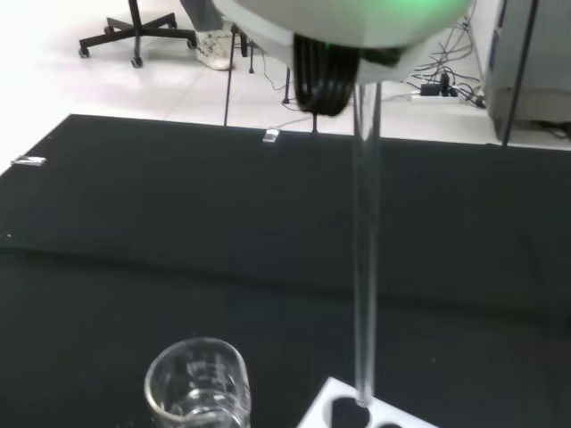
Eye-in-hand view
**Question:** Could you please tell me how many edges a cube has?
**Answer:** Twelve edges

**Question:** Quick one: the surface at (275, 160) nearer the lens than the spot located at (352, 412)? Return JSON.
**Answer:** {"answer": false}

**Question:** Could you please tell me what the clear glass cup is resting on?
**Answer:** The black table surface

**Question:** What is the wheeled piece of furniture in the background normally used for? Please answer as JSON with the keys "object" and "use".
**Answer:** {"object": "office chair", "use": "sitting on"}

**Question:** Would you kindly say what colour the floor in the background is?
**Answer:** The floor is white.

